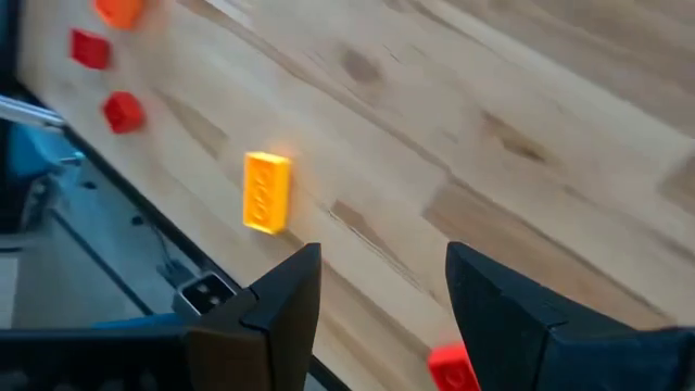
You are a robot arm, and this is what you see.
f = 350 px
- I want to know how far the surface at 179,40 is from the surface at 513,80. Use cm.
- 30.3cm
- I want the one farther from the camera, the surface at 479,350 or the surface at 483,168.
- The surface at 483,168
- Guess how far the surface at 314,219 is from the lens. Use cm.
- 31.0cm
- The surface at 179,40 vs the surface at 513,80, which is nearer the lens?
- The surface at 513,80
- More than 70cm between the camera and the surface at 21,41? Return a boolean.
- False
- At what distance from the camera does the surface at 658,143 appear in cm?
- 19.9cm
